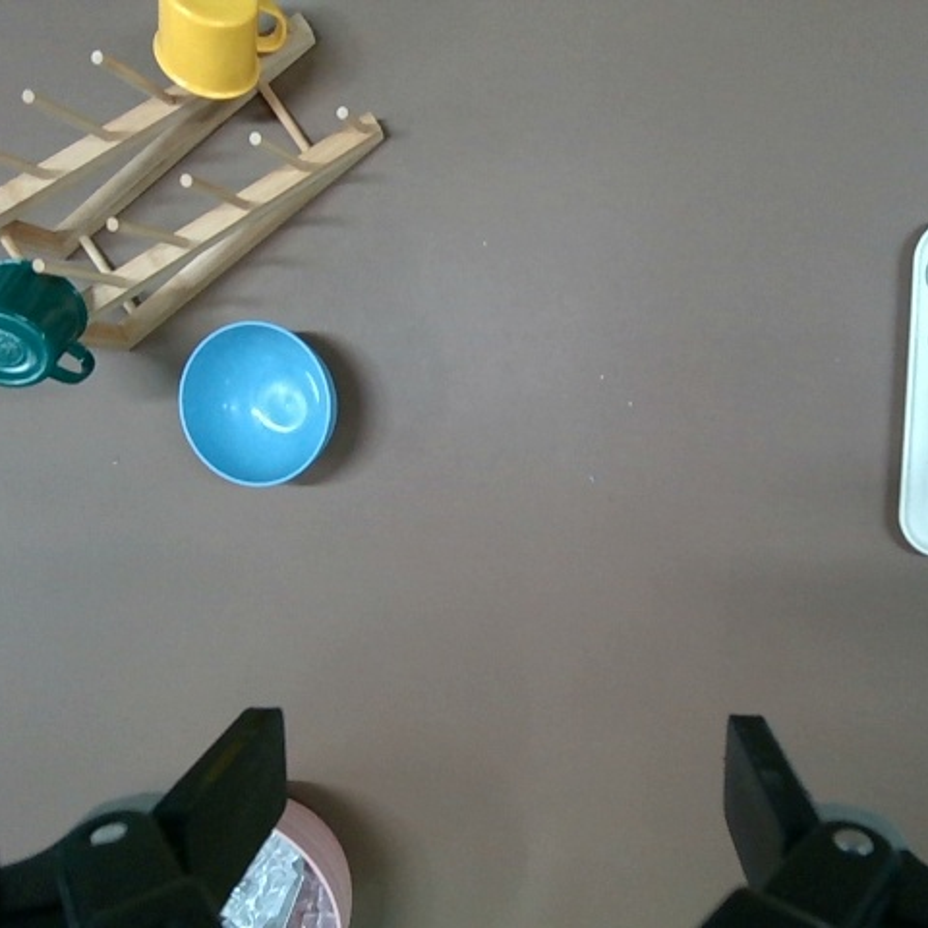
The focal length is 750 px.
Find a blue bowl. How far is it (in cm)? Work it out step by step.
Location: (258, 403)
Opposite edges: (197, 345), (313, 461)
Size in the image = √((313 − 197)² + (461 − 345)²) = 164 px
Physical size ≈ 13.3 cm
Distance = focal length × physical size ÷ size in the image = 750 × 13.3 ÷ 164 = 60.8 cm
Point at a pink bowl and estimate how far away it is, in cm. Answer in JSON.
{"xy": [308, 870], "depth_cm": 64.1}
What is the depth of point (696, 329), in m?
0.610
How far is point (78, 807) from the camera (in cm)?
73.2
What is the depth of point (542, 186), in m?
0.615
